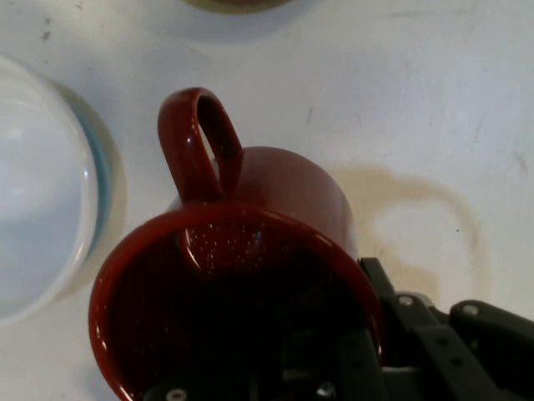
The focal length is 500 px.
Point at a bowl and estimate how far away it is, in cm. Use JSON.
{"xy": [42, 210], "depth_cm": 32.4}
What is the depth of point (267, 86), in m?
0.30
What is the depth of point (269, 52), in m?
0.30
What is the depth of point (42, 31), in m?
0.32
